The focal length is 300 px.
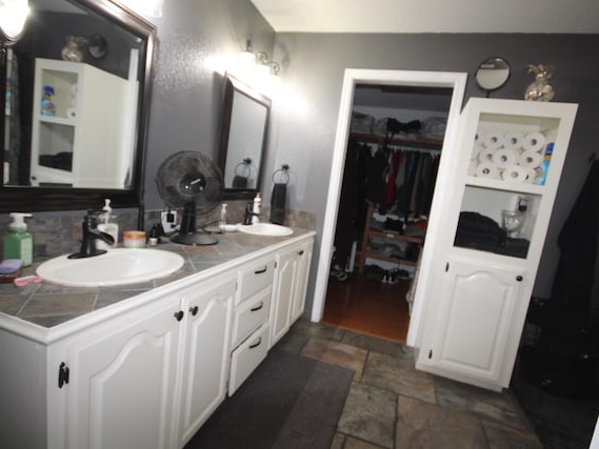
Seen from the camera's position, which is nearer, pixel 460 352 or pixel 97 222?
pixel 97 222

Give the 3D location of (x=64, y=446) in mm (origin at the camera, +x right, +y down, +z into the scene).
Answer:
(-585, 556, 776)

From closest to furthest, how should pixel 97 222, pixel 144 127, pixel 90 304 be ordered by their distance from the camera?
pixel 90 304 → pixel 97 222 → pixel 144 127

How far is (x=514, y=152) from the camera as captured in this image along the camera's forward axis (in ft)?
6.02

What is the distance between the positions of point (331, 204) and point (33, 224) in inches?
71.8

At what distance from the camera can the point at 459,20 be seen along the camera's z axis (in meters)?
1.94

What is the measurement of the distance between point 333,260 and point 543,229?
7.40 feet

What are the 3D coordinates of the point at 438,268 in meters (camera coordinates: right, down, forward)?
(0.94, 0.30, 1.97)

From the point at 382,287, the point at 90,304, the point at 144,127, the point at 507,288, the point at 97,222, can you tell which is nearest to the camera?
the point at 90,304

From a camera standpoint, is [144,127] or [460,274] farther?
[460,274]

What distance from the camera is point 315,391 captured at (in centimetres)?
175

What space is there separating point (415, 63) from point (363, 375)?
2253 millimetres

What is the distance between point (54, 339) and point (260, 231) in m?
1.58

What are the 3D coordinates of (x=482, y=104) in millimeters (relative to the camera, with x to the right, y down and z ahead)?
(1121, -733, 1764)

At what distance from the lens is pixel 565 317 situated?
1.86 metres

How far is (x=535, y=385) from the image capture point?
1994 millimetres

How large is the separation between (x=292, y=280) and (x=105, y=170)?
1.29 metres

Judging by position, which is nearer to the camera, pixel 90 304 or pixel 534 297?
pixel 90 304

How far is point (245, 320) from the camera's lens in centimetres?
156

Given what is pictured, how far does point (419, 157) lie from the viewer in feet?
11.4

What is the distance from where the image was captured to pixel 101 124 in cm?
129

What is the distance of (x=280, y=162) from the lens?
2.60m

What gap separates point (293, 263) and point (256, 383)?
0.77 meters
